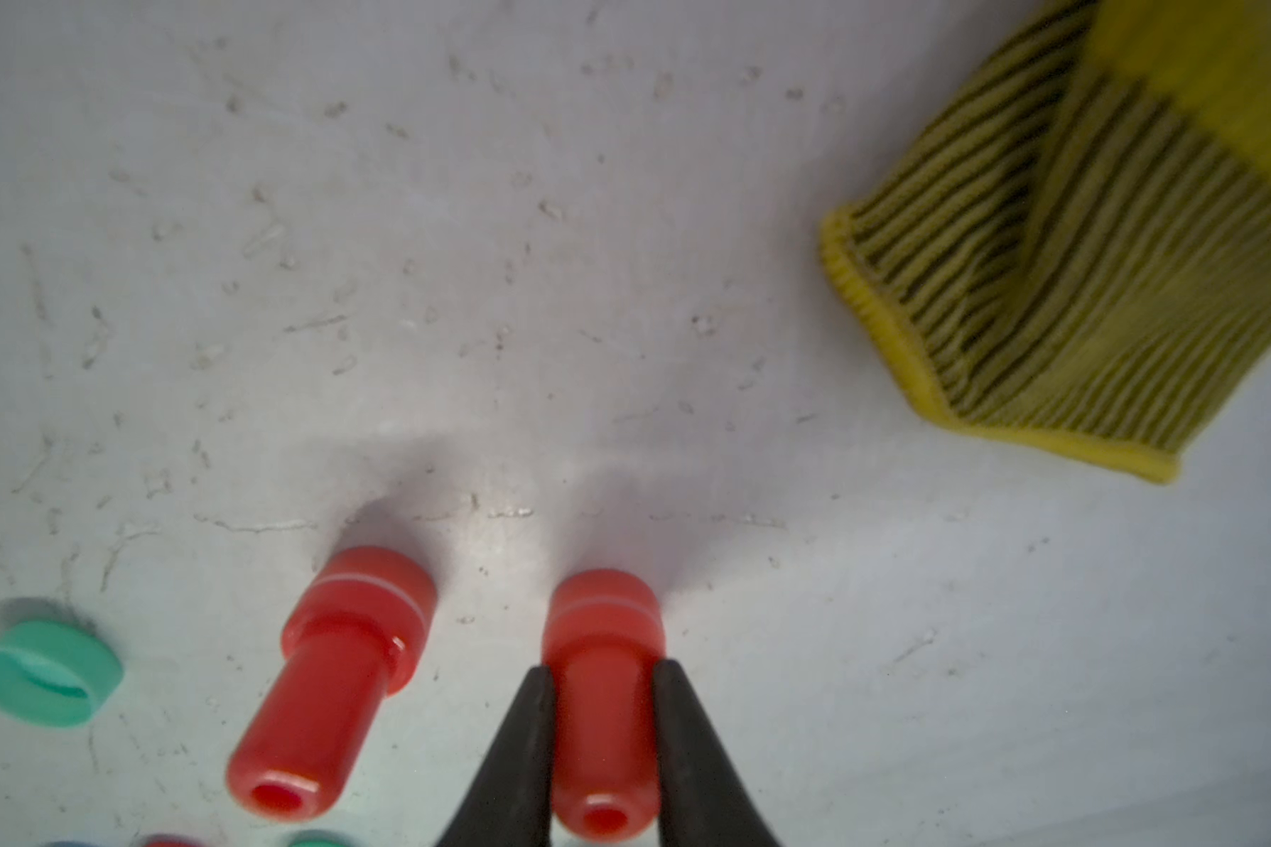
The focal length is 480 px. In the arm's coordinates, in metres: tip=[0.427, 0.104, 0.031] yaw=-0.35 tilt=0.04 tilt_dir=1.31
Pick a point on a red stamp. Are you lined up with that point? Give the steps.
Red stamp: pixel (601, 730)
Where the gripper would land: (602, 688)
Offset right in the image ≈ 0.000 m
Offset up in the image ≈ 0.009 m, after correcting for the viewing angle (in raw pixels, the point is below the landing spot)
Image right, in the arm's axes = (cos(yaw), sin(yaw)) = (cos(-0.35), sin(-0.35)) = (0.939, -0.343)
Image up, in the arm's axes = (-sin(yaw), cos(yaw)) = (0.343, 0.939)
Move = offset right × image right + offset up × image up = 0.000 × (0.939, -0.343) + 0.009 × (0.343, 0.939) = (0.003, 0.008) m
Target = tip + move = (0.427, 0.104) + (0.003, 0.008) = (0.430, 0.112) m
Distance to move = √(0.003² + 0.008²) = 0.009 m
Lined up (within 0.02 m)? 0.009 < 0.02, so yes
